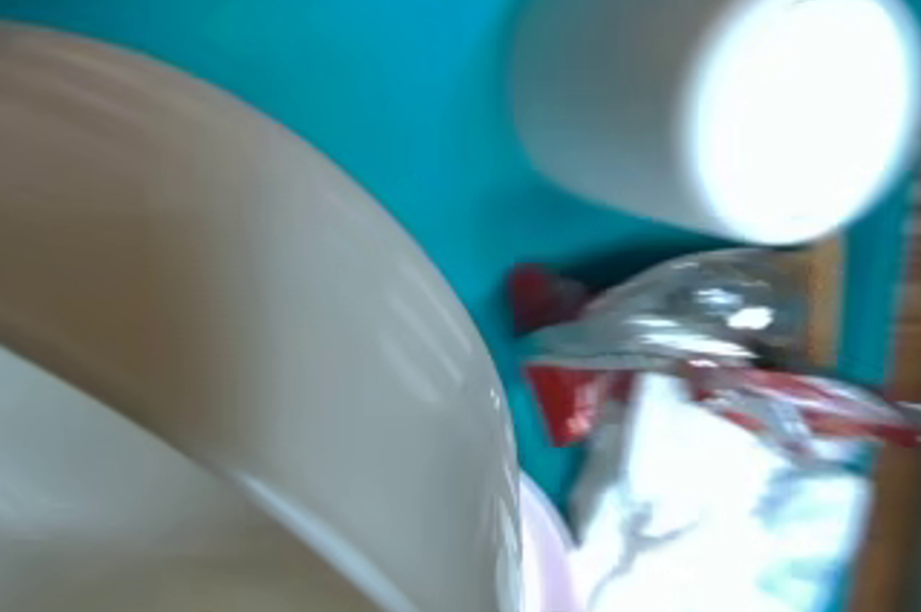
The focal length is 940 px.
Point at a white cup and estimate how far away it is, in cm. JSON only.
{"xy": [717, 76], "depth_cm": 18.0}
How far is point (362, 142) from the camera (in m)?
0.244
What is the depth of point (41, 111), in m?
0.083
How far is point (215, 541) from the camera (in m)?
0.154
